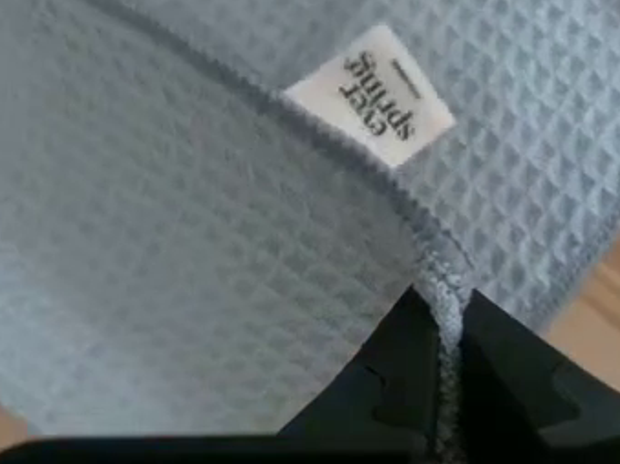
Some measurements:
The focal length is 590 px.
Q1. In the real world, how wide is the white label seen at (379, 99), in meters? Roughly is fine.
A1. Approximately 0.03 meters.

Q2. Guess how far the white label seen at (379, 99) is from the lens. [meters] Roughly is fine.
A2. About 0.17 meters.

